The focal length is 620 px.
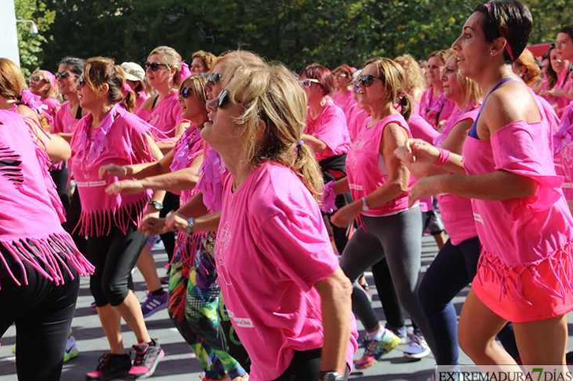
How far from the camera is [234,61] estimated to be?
2.35m

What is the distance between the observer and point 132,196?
4196 millimetres

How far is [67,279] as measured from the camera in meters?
2.60

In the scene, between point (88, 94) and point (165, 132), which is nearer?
point (88, 94)

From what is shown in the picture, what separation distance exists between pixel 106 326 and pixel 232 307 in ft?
8.04

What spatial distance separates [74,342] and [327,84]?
3.18 metres

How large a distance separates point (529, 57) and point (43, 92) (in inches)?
223

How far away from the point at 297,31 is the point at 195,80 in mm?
23415

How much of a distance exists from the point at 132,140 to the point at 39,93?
12.3 ft

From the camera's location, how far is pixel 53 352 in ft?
8.33

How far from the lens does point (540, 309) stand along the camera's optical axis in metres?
2.35

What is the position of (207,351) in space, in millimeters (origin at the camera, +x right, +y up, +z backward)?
(-454, -931, -3549)

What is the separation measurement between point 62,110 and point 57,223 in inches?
165

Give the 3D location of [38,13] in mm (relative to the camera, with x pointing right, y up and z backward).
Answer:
(-11505, 8194, -28477)

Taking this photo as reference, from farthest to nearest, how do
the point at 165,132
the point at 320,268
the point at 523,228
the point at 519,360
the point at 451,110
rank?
the point at 451,110 > the point at 165,132 > the point at 519,360 > the point at 523,228 > the point at 320,268

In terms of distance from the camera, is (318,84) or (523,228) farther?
(318,84)

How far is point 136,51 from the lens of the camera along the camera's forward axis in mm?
27153

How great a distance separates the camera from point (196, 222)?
2.88 meters

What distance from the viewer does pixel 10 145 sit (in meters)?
2.48

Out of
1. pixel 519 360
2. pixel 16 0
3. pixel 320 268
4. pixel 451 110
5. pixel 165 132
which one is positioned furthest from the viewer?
pixel 16 0

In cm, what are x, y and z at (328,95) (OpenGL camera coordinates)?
(42, 95, -613)

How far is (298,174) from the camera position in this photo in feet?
6.68

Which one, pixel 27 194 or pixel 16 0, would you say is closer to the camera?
pixel 27 194
